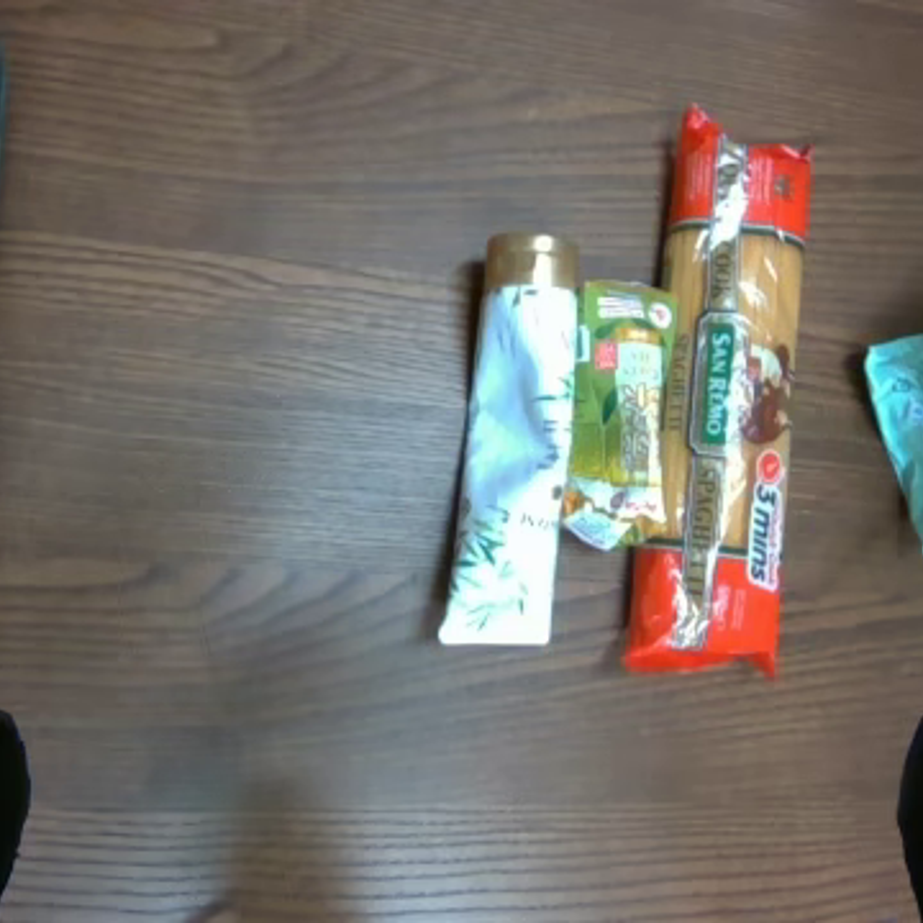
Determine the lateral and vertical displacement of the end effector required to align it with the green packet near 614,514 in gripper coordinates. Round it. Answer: right 8 centimeters, down 14 centimeters
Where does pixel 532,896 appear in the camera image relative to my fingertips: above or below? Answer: below
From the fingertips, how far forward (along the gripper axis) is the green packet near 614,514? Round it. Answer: 30 centimeters
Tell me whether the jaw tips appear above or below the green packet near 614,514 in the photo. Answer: below
